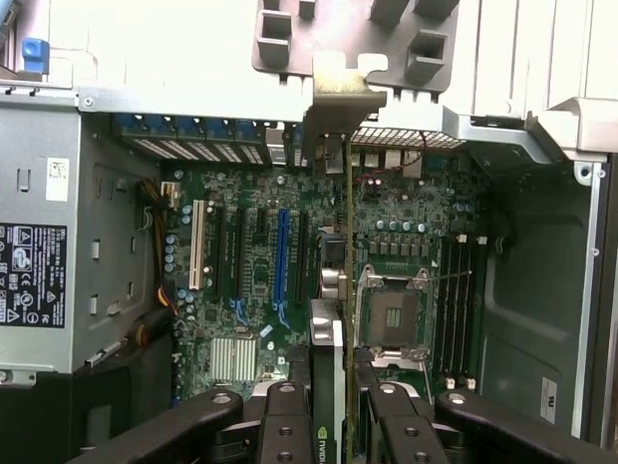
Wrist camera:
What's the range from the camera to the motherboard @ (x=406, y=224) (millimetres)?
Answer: approximately 389 millimetres
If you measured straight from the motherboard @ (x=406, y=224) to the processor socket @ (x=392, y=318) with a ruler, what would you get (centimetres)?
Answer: approximately 9.6 centimetres
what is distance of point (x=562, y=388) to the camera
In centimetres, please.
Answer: approximately 27.1 centimetres
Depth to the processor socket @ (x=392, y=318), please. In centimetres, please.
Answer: approximately 39.2 centimetres
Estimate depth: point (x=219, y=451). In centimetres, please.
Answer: approximately 9.4 centimetres
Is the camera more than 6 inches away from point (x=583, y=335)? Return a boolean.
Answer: true
